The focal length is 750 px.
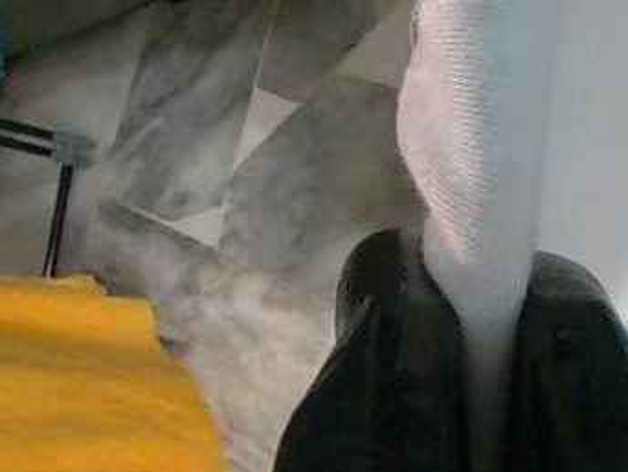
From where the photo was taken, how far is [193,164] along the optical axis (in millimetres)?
1201

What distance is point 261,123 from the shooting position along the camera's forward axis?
44.65 inches

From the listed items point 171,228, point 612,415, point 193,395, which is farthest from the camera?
point 171,228

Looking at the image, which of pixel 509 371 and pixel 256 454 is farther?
pixel 256 454

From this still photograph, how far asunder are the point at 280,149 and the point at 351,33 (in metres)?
0.20

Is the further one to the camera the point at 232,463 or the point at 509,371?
the point at 232,463

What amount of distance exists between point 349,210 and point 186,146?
0.35m

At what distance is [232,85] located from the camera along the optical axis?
3.918ft

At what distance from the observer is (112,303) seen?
978 millimetres

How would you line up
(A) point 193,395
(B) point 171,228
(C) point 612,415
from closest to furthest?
(C) point 612,415 → (A) point 193,395 → (B) point 171,228

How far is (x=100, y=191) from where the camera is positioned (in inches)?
51.83

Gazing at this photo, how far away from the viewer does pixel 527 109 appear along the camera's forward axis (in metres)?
0.07

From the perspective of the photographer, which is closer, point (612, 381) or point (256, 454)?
point (612, 381)

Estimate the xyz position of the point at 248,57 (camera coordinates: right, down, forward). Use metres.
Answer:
(-0.100, -0.280, 1.190)

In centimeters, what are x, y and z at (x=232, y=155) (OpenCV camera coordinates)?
(-12.1, -12.3, 115.4)

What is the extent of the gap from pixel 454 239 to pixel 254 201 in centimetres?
103.9

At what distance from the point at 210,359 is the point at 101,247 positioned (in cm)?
32.3

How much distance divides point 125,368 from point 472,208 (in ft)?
2.96

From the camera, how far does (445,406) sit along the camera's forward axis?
61mm

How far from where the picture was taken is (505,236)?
6.9 centimetres

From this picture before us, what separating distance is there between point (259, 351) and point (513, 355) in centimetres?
97.3

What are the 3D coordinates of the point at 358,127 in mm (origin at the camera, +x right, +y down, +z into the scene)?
(63, -149, 1023)

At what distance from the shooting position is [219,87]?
3.978 feet
